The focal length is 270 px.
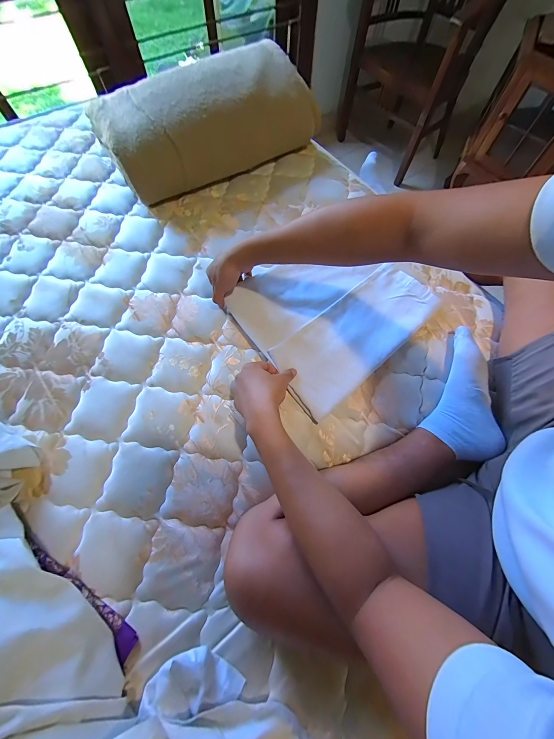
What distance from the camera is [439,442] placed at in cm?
46.7

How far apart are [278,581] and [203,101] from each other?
887 mm

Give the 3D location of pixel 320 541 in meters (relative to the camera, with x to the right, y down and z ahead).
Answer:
(0.049, 0.195, 0.311)

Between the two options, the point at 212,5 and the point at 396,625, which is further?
the point at 212,5

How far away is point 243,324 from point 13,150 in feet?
2.840

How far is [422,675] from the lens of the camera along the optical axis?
0.205m

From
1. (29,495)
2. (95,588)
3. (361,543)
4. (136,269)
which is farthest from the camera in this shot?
(136,269)

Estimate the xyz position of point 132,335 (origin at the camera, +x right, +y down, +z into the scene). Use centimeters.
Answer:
(-28.2, -6.6, 53.5)

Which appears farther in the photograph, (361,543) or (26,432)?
(26,432)

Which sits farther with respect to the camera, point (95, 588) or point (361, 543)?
point (95, 588)

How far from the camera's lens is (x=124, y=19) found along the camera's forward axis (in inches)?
41.56

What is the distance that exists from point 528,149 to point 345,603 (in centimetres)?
168.2

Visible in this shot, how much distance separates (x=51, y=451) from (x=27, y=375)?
0.159 m

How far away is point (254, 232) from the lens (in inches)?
25.82

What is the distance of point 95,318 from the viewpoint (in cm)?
54.4

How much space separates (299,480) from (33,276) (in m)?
0.682

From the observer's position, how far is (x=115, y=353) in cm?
51.4

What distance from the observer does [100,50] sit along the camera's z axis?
1.084 metres

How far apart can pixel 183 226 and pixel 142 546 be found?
64.1 cm

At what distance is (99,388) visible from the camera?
0.487 m

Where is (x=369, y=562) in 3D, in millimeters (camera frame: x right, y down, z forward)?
(97, 201, 287)

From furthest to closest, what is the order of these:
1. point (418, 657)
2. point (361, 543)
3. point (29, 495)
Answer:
1. point (29, 495)
2. point (361, 543)
3. point (418, 657)

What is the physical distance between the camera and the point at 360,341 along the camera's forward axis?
53.0cm
